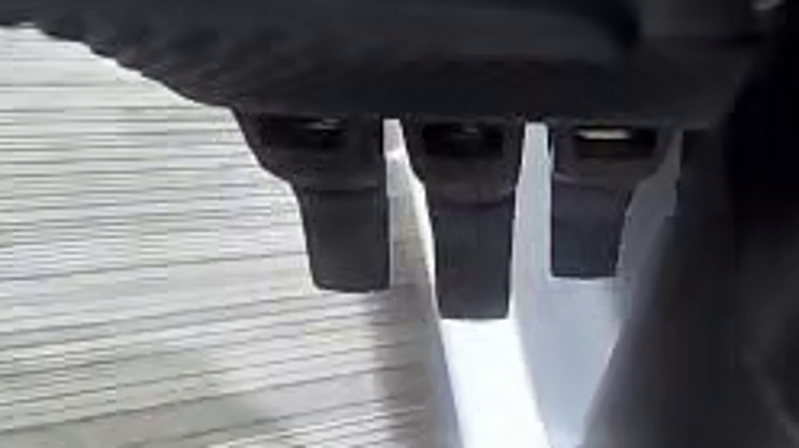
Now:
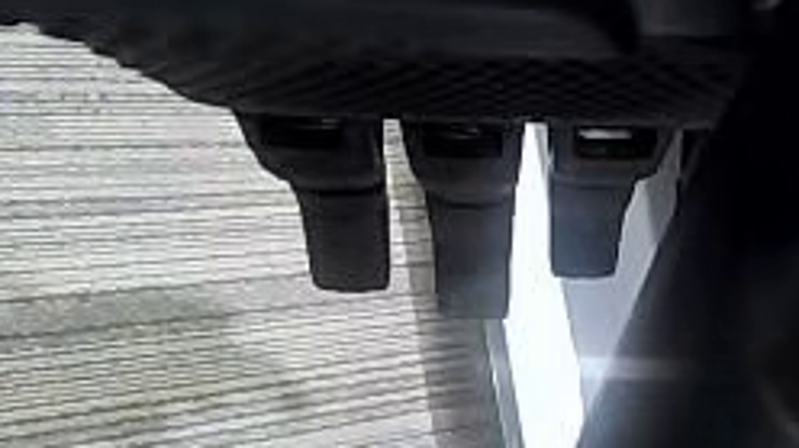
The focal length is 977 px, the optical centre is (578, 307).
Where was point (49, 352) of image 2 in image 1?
out of view
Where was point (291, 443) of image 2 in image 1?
out of view
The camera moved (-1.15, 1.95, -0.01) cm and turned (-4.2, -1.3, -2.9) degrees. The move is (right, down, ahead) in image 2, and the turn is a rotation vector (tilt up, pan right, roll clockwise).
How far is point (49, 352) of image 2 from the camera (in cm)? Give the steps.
Match in image 1: out of view, so can't triangulate
Depth ~ 56.1 cm
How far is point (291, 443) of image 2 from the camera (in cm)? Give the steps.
Match in image 1: out of view, so can't triangulate
Depth ~ 62.1 cm
